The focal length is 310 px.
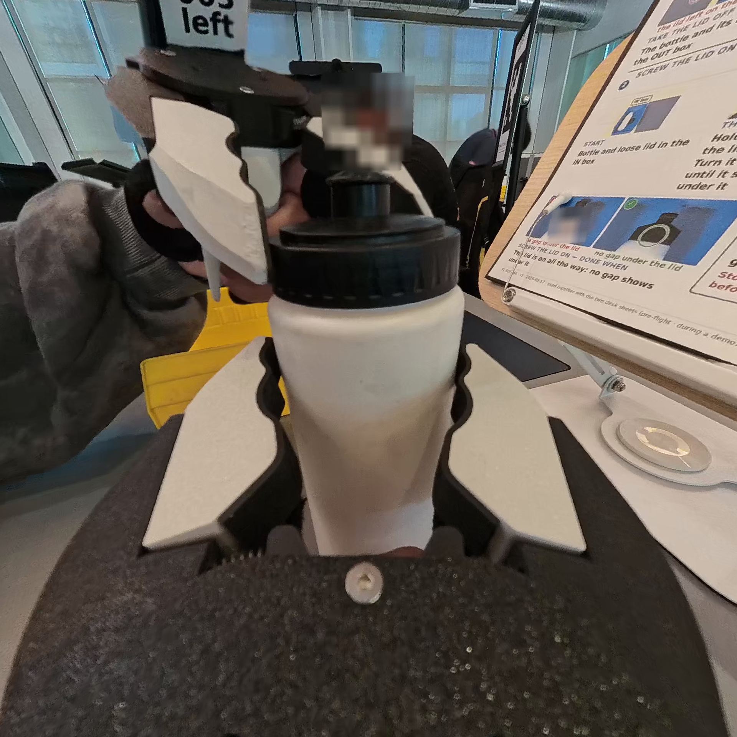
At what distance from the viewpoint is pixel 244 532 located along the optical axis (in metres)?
0.064

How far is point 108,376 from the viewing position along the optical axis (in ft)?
0.769

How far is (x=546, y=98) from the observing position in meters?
4.710

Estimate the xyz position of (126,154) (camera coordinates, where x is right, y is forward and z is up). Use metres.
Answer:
(-3.143, 4.023, 2.779)

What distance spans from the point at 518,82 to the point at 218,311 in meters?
0.933

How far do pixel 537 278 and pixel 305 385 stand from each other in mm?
231

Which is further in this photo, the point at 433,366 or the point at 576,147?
the point at 576,147

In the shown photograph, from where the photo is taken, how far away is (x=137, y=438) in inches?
12.82

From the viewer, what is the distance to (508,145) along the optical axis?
0.782 meters

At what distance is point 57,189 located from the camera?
0.617 feet

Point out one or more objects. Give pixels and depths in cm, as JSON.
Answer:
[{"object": "pull spout", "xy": [361, 195], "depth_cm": 9.1}, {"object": "yellow bin", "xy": [207, 359], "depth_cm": 27.2}]

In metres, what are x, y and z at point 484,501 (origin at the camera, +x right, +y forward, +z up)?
(0.025, 0.065, -0.028)

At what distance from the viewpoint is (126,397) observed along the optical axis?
10.50 inches

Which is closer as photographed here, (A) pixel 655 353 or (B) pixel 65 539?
(A) pixel 655 353

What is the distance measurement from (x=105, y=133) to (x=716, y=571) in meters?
5.888

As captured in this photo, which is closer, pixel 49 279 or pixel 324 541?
pixel 324 541

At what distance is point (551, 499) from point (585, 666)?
0.029 m

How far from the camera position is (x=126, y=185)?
155 millimetres
